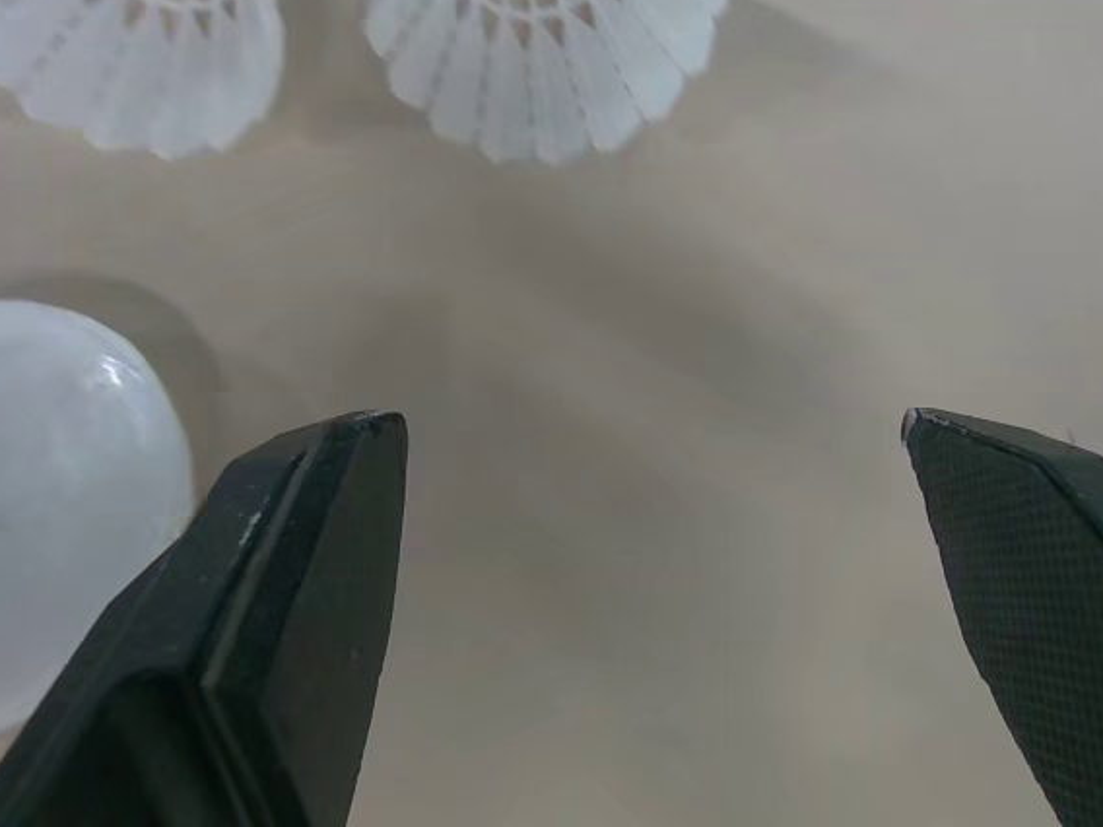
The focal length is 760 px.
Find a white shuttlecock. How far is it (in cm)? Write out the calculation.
Pixel: (544, 22)
Edge pixels: (366, 29), (713, 29)
Size in pixels = 713 - 366 = 347 px
True size ~ 6.8 cm
Distance from the camera = focal length * true size / size in pixels = 760 * 6.8 / 347 = 14.9 cm
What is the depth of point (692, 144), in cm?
14.3
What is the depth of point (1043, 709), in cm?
7.1
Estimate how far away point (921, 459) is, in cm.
9.4
